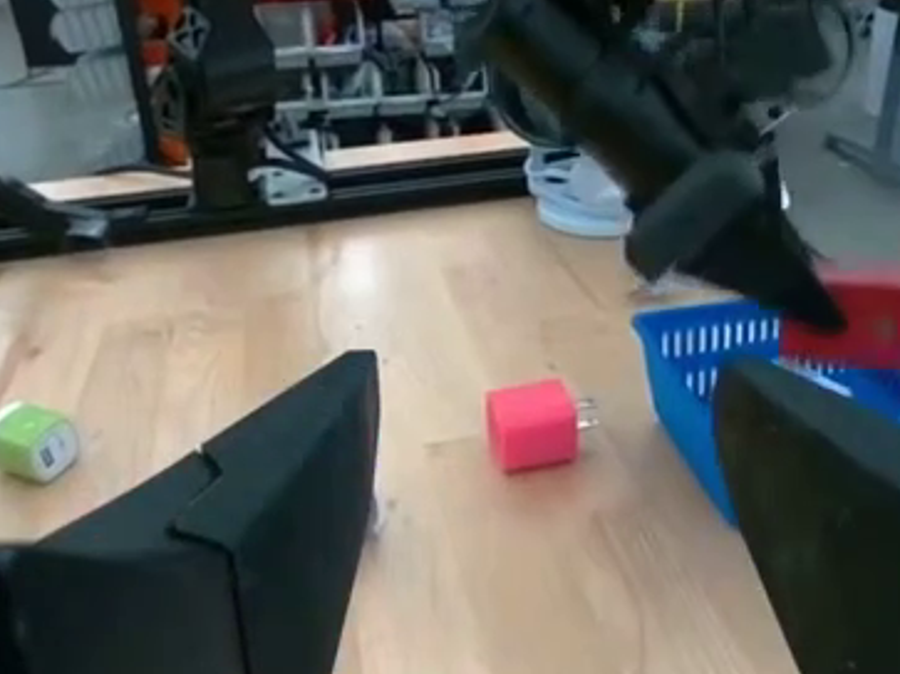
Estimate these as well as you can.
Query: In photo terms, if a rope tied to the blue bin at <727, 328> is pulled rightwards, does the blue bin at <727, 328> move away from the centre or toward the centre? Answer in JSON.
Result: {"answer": "away from the centre"}
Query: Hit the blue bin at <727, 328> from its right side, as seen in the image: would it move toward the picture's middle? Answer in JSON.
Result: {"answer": "yes"}
